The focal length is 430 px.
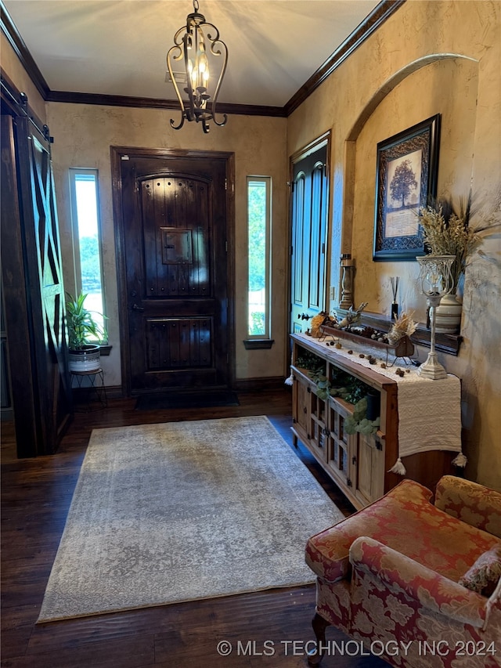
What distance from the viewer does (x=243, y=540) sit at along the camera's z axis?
225 cm

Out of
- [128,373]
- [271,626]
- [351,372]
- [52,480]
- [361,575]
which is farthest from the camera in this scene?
[128,373]

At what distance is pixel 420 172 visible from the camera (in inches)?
97.1

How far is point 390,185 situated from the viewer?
110 inches

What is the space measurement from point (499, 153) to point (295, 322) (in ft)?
9.61

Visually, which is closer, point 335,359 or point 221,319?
point 335,359

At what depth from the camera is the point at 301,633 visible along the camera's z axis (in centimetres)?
170

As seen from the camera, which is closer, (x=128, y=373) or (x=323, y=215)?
(x=323, y=215)

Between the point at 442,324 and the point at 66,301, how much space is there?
356 centimetres

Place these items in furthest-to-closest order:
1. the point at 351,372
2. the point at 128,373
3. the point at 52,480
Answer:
the point at 128,373 > the point at 52,480 > the point at 351,372

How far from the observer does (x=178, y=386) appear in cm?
481

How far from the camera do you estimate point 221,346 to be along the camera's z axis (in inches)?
191

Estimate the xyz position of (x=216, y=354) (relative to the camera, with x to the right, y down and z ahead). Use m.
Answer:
(-0.39, 0.23, 4.86)

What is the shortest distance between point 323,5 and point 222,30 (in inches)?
27.5

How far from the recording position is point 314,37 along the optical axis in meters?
3.01

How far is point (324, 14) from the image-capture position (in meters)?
2.72

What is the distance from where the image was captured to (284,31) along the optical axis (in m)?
2.93

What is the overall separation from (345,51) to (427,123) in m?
1.16

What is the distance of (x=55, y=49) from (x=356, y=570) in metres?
3.88

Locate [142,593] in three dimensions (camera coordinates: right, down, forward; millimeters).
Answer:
(-477, 1143, 1886)

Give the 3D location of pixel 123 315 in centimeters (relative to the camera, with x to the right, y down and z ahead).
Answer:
(-134, -19, 452)

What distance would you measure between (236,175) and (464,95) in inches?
109
